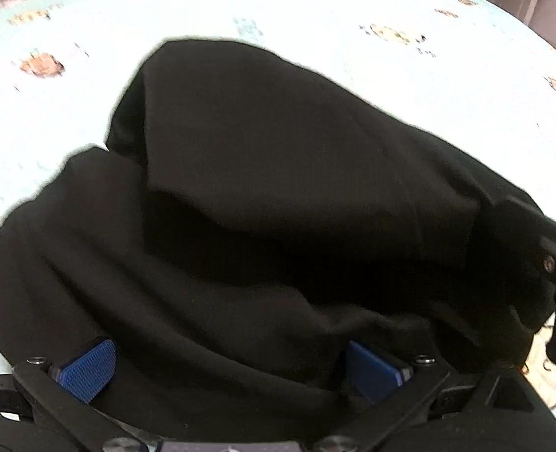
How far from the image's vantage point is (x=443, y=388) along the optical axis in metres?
0.083

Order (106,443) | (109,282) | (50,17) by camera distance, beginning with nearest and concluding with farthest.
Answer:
(106,443) < (109,282) < (50,17)

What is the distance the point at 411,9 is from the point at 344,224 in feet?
2.726

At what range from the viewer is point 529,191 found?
342 millimetres

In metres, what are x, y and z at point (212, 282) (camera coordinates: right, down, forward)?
(-0.025, 0.021, 0.138)

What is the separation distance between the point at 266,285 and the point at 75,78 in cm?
39.5

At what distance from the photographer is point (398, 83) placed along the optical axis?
44.1 cm

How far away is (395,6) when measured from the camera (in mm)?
712

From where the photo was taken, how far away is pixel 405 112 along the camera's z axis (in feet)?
1.290

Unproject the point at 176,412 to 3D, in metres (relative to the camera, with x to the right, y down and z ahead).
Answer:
(-0.037, 0.070, 0.122)

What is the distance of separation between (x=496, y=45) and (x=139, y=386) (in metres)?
0.956

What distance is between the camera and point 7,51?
436mm

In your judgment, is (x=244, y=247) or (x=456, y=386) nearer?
(x=456, y=386)

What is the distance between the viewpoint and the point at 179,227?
0.466 ft

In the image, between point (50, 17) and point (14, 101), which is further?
point (50, 17)

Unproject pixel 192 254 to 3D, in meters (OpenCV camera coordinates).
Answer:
(-0.033, 0.011, 0.140)

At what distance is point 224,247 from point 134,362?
0.190 ft

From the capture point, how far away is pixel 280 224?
0.457 feet

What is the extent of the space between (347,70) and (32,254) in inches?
16.53

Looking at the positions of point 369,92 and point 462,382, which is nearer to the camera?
point 462,382

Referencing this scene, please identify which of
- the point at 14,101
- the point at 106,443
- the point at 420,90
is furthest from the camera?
the point at 420,90

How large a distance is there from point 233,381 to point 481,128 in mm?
436

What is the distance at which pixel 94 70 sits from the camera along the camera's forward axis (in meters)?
0.389
